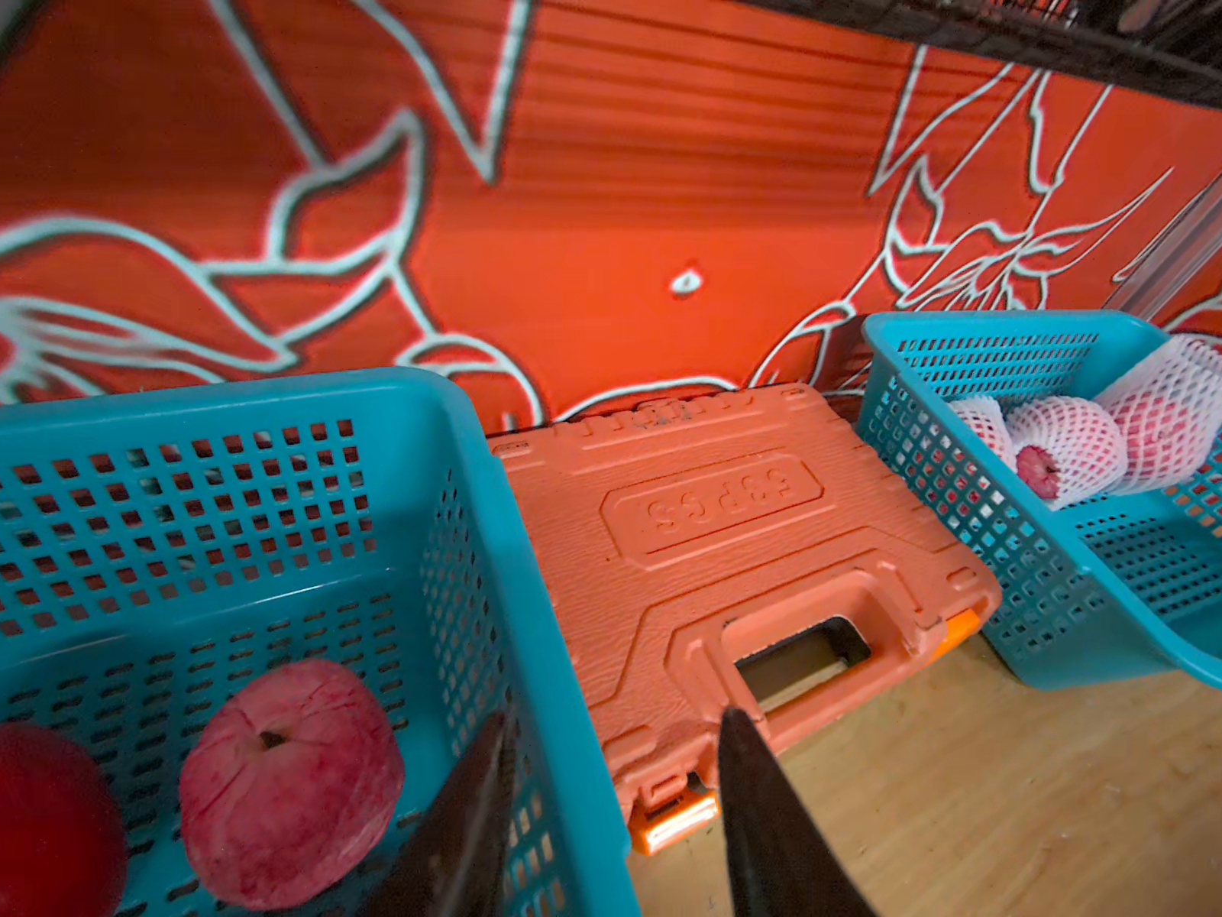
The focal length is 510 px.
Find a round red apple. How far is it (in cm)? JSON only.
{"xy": [292, 769], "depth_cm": 16.4}
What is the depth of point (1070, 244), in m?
0.46
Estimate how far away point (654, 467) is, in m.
0.30
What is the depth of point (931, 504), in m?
0.34
